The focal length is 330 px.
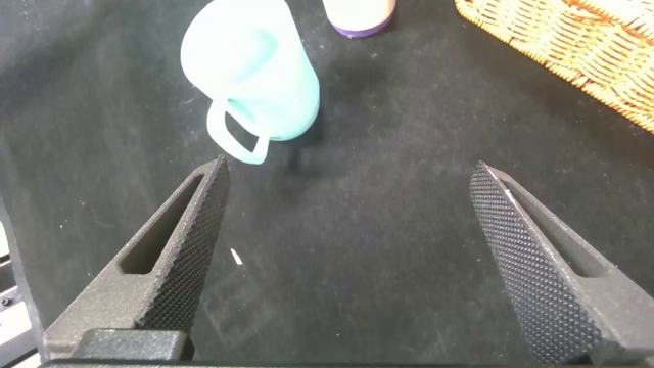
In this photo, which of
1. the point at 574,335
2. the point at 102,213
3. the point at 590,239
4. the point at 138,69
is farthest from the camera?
the point at 138,69

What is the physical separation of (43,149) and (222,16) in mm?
292

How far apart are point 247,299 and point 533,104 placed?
0.843 ft

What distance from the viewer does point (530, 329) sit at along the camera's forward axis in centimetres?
8.2

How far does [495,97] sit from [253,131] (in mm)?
185

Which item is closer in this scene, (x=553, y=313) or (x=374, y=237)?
(x=553, y=313)

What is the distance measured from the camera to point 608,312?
0.064m

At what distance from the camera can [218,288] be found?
266 mm

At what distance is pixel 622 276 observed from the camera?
0.073m

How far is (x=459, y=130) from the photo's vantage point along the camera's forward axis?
0.248 m

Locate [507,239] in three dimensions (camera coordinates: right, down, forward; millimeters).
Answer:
(52, 15, 94)

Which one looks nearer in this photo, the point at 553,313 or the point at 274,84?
the point at 553,313

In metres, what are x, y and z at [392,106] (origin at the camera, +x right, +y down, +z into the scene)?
(0.055, -0.065, 0.269)

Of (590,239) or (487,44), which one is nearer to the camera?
(590,239)

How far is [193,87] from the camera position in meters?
0.334

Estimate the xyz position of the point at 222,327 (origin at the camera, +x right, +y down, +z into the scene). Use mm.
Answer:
(-79, 108, 256)

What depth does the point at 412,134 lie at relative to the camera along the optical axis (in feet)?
0.843

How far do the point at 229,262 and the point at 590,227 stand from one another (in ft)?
0.838

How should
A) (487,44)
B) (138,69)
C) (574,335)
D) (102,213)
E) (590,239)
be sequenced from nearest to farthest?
(574,335) → (590,239) → (487,44) → (102,213) → (138,69)

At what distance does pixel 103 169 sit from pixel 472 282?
1.155ft

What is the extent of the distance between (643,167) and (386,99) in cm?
17.4

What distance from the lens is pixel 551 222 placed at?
86 mm

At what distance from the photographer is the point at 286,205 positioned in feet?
0.885
